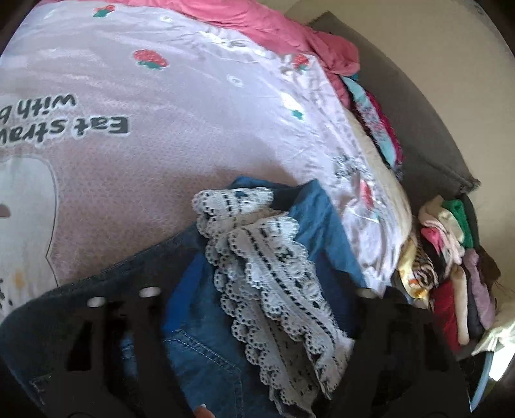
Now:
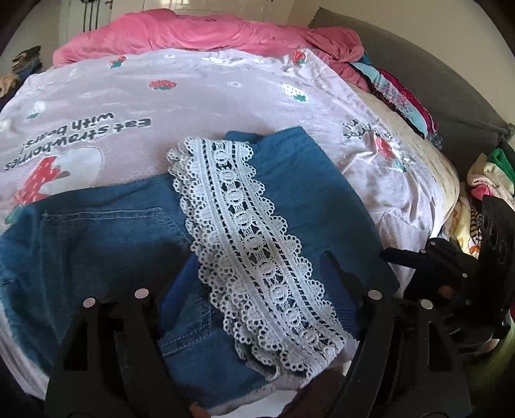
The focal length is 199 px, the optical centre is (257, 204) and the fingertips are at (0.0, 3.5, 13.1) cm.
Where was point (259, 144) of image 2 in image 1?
[291, 212]
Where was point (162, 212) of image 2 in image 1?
[181, 333]
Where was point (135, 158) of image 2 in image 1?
[101, 196]
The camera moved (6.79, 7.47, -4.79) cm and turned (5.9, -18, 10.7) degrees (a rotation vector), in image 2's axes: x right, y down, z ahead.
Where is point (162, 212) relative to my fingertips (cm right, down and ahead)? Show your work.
Match in image 1: (181, 333)
Lens distortion: too large to triangulate
Estimated depth ≈ 13.1 cm
Right of the camera ≈ -6.8 cm
Down from the camera ≈ 0.5 cm
Offset = (right, down, depth) − fingertips = (-6.8, 0.5, 13.1) − (0.0, 3.5, 13.1) = (-6.8, -3.0, 0.0) cm
Between the fingers? no
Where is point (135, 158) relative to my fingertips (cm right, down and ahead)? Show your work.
Match in image 1: (101, 196)
Lens distortion: too large to triangulate
Estimated depth ≈ 17.9 cm
Right of the camera ≈ -13.0 cm
Down from the camera ≈ -5.0 cm
Offset = (right, down, depth) − fingertips = (-13.0, -5.0, 17.9) − (0.0, 3.5, 13.1) = (-13.0, -8.5, 4.8) cm
Between the fingers? no
